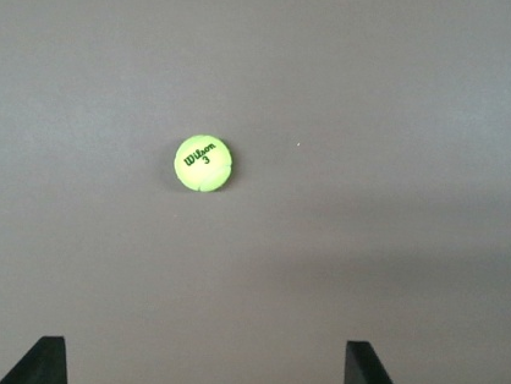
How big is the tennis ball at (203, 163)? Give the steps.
Physical size ~ 6.8 cm
Edges: (203, 135), (203, 192)
Size in the image = 192 - 135 = 57 px
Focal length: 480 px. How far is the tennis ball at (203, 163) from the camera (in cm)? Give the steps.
Depth = focal length * physical size / size in the image = 480 * 6.8 / 57 = 57.3 cm
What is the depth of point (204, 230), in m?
0.617
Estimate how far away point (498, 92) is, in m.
0.601
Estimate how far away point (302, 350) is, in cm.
62.5
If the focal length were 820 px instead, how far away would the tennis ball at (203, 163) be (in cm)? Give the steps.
Depth = focal length * physical size / size in the image = 820 * 6.8 / 57 = 97.8 cm
